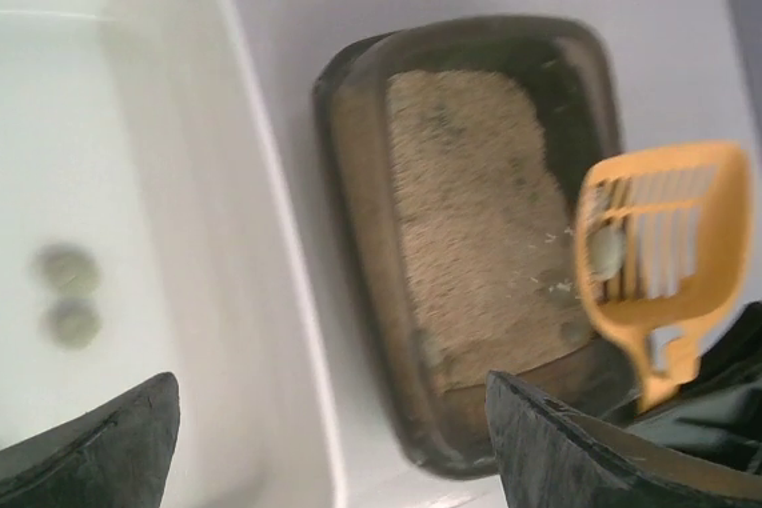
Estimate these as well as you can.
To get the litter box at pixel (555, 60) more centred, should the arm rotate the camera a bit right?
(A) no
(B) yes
B
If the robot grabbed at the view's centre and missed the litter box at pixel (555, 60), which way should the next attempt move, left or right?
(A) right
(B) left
A
